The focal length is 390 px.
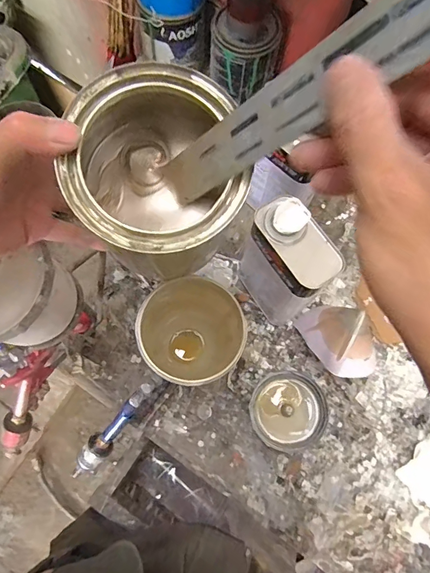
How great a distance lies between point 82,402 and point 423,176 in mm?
1434

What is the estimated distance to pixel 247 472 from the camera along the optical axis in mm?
541

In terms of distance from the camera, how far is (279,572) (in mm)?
553

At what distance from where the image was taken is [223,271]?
0.621m

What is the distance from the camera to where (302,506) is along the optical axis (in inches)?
20.80

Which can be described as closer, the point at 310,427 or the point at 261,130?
the point at 261,130

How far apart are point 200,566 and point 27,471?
1.134m

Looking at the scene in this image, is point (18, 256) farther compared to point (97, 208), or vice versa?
point (18, 256)

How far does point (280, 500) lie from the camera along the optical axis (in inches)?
20.98

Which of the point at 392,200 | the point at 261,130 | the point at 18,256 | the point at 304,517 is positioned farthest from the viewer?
the point at 304,517

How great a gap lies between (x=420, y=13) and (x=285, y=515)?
1.852 ft

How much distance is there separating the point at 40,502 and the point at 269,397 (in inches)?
45.41

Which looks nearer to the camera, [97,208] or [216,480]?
[97,208]

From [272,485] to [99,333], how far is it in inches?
12.88

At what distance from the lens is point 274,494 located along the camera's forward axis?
0.534 m

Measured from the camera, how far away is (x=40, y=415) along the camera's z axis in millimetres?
1294

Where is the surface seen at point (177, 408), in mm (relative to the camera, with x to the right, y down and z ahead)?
(-54, 176, 567)

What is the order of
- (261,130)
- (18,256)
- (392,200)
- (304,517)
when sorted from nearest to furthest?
(392,200) → (261,130) → (18,256) → (304,517)

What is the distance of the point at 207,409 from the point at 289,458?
131 mm

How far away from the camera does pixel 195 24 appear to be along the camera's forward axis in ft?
2.027

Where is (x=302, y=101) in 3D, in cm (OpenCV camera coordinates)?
(3.9, -8.3, 17.6)

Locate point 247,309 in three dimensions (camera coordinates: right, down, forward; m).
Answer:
(0.049, 0.035, 0.602)

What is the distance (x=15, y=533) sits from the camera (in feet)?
4.226
